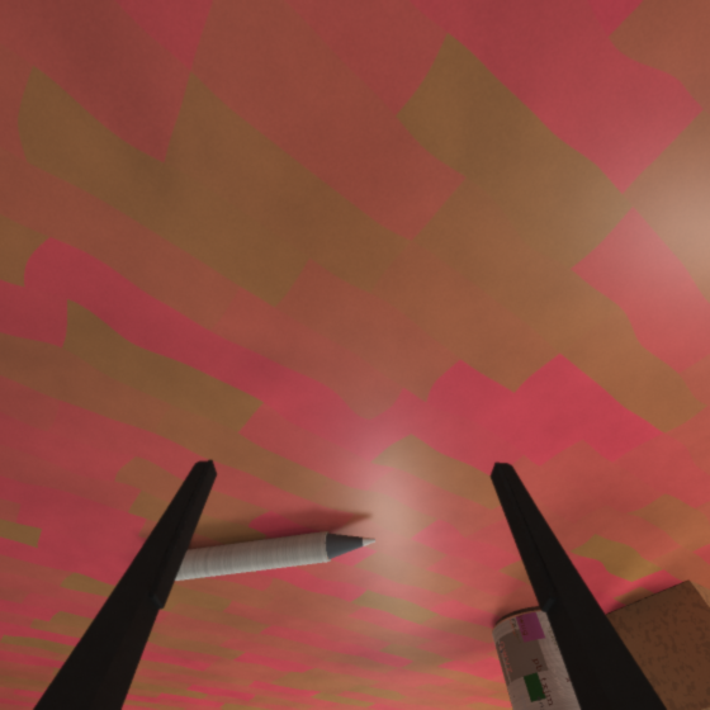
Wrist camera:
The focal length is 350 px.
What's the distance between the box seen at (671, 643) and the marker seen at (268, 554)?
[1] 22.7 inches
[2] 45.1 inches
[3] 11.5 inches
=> [3]
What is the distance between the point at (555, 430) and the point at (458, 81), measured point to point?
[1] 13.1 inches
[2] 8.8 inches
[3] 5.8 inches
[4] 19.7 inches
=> [3]
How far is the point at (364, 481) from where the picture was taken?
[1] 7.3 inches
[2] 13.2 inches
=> [1]
